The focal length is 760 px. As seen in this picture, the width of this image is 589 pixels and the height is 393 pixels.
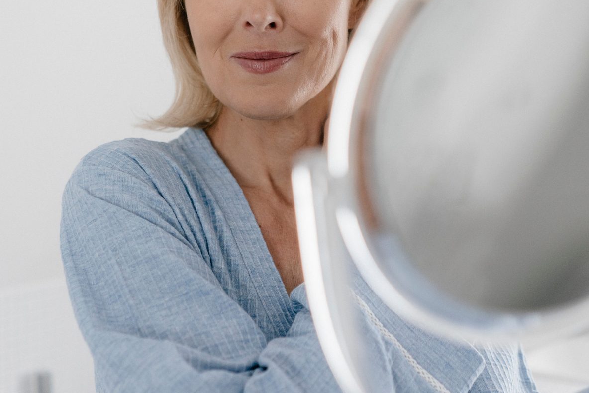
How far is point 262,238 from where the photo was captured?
2.13 ft

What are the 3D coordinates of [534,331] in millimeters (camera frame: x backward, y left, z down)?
(-274, -86, 48)

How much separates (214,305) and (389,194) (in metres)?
0.26

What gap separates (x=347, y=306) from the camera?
0.26 metres

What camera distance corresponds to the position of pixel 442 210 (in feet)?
0.86

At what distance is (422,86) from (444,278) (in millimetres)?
67

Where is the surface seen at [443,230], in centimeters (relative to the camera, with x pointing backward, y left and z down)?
(-26, -5, 1)

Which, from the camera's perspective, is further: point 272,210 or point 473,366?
point 272,210

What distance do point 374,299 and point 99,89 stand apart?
3.08 ft

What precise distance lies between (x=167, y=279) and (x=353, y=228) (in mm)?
263

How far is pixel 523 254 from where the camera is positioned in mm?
266

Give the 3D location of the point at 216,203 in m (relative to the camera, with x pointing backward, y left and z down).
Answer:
(-0.66, 0.07, 0.01)

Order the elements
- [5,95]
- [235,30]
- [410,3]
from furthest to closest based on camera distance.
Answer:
1. [5,95]
2. [235,30]
3. [410,3]

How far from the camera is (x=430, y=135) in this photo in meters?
0.26

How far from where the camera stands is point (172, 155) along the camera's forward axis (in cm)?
67

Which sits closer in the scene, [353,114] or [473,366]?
[353,114]

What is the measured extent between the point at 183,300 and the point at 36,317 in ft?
2.93

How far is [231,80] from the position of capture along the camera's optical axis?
25.1 inches

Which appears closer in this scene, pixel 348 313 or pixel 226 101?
pixel 348 313

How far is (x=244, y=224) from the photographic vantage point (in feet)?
2.15

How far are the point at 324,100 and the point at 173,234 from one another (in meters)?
0.25

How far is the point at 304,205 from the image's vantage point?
10.4 inches

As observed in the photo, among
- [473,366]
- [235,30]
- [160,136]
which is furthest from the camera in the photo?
[160,136]
